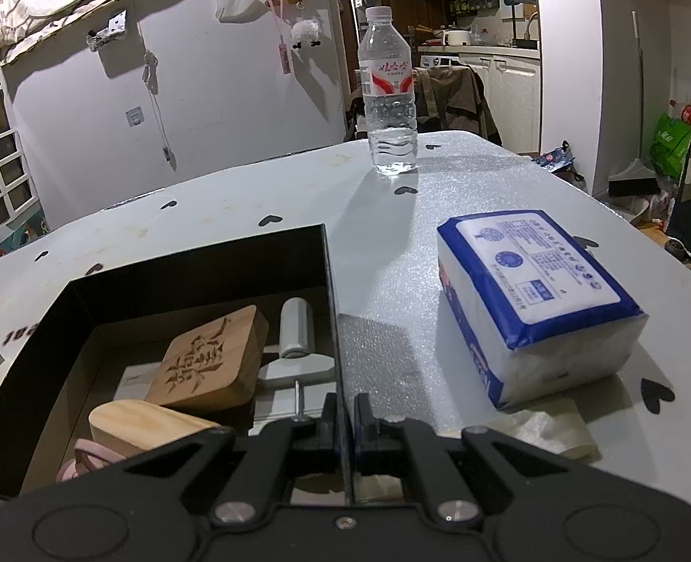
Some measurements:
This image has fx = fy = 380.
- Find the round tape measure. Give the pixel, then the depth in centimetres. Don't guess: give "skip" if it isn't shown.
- skip
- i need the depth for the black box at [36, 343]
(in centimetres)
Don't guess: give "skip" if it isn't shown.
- About 17.8cm
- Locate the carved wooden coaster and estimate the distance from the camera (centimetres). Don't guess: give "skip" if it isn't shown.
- [212, 358], 19.5cm
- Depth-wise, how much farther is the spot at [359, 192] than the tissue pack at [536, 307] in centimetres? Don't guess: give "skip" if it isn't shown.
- About 27.5cm
